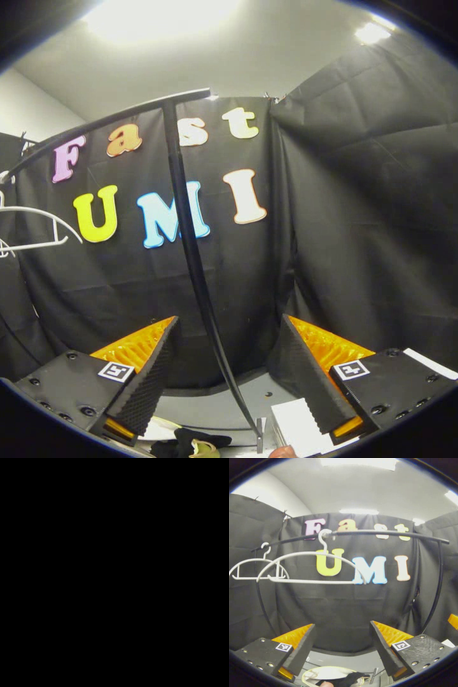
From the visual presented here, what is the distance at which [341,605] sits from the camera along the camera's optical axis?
3.345 feet

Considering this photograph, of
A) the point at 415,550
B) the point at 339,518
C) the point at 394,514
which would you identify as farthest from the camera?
the point at 394,514

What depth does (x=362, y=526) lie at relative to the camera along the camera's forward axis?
42.73 inches

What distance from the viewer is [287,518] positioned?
123.7cm

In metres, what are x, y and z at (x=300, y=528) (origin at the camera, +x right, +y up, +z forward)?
(-0.592, 0.696, 1.191)

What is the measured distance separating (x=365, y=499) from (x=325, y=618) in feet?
10.818

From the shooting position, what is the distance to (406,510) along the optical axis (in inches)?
80.51

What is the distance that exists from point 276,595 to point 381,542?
144.0 centimetres

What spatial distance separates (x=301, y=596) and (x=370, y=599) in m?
0.749

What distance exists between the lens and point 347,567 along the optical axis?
1096 mm

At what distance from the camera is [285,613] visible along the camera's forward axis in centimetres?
105.7

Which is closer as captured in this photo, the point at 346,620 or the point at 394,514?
the point at 346,620

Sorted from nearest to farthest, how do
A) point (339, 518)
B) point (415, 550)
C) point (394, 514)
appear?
point (415, 550) → point (339, 518) → point (394, 514)

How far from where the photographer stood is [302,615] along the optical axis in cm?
104.8

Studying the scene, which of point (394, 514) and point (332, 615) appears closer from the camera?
point (332, 615)

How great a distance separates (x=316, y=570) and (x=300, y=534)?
621 mm

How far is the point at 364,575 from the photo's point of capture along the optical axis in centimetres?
103.4

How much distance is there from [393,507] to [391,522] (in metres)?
2.078

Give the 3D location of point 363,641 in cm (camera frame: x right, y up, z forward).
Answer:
(25.9, -99.1, 98.2)

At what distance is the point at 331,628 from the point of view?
1.015m

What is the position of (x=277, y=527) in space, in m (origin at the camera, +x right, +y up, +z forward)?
(-0.945, 0.741, 1.106)

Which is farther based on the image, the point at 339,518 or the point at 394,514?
the point at 394,514

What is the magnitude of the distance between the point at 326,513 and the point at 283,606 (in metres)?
1.508
